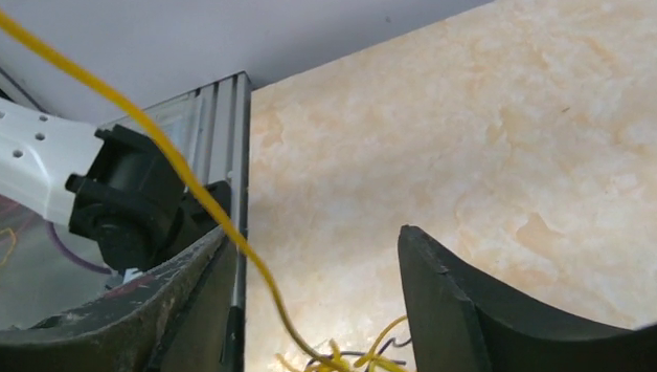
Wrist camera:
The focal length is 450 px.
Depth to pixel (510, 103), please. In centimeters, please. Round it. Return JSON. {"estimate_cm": 43}
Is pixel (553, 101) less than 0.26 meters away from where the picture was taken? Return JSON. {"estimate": false}
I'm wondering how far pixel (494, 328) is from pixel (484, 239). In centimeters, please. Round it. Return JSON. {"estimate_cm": 30}
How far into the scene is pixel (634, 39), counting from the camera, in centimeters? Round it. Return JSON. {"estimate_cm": 42}
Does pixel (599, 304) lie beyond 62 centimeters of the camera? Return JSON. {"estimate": false}
